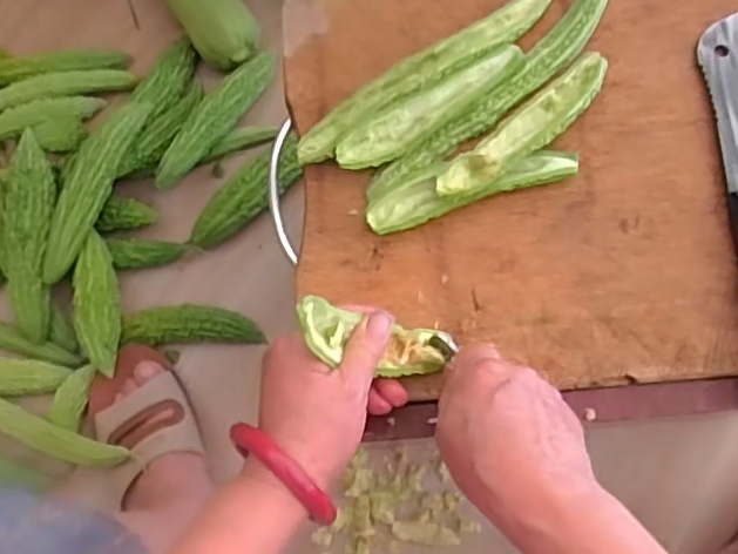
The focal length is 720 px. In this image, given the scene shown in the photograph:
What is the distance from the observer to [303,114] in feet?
1.63

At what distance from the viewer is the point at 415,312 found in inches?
18.05

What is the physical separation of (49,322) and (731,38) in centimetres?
62.2

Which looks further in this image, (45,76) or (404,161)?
(45,76)

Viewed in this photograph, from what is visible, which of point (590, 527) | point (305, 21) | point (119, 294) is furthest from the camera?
point (119, 294)

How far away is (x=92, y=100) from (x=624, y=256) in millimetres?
564

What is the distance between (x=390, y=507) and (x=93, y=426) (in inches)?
11.46

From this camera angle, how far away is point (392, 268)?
46.6 cm

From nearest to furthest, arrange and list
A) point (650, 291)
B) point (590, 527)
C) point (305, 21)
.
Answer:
point (590, 527) → point (650, 291) → point (305, 21)

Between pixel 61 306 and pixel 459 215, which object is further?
pixel 61 306

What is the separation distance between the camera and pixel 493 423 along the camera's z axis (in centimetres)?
36.5

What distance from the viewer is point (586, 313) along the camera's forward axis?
450 mm

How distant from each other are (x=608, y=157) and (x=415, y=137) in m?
0.13

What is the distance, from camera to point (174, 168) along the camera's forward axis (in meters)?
0.69

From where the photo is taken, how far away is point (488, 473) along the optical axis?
1.152 ft

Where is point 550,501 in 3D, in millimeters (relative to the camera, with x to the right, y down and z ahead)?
(85, 105, 334)

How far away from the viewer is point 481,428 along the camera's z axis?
363mm

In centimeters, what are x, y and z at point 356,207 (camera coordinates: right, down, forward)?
(-0.9, -4.7, 47.7)

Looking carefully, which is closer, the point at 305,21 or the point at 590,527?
the point at 590,527

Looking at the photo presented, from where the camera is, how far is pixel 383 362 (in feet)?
1.39

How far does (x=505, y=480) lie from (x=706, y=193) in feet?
0.81

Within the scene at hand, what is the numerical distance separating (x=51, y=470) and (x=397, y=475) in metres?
0.33

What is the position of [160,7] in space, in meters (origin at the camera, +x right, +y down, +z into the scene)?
(-0.232, -0.299, 0.795)
